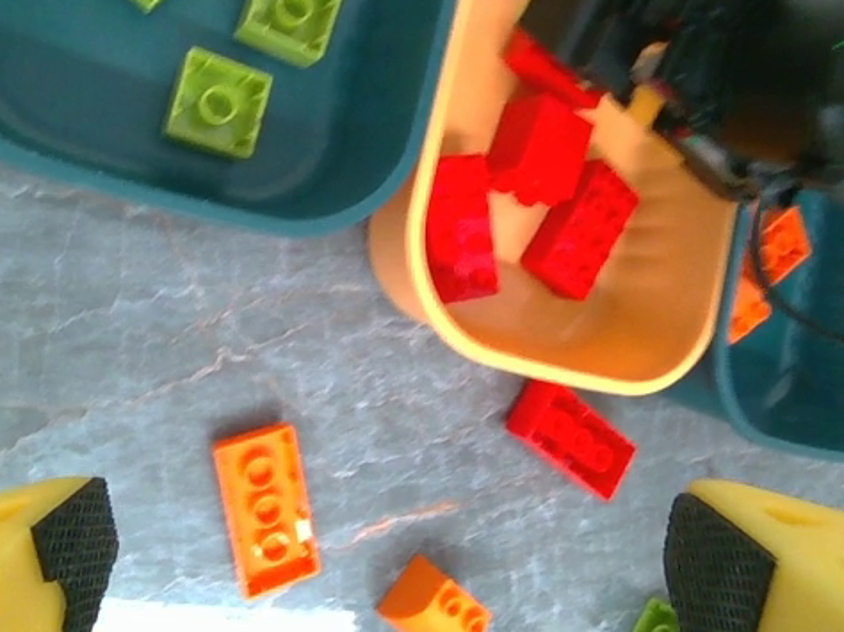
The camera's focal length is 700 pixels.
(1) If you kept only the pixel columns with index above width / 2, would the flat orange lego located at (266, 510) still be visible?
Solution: no
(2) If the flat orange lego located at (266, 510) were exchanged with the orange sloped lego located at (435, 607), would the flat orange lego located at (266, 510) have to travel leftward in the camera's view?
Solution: no
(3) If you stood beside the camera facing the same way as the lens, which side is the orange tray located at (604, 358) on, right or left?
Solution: right
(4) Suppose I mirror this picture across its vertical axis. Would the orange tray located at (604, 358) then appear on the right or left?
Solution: left
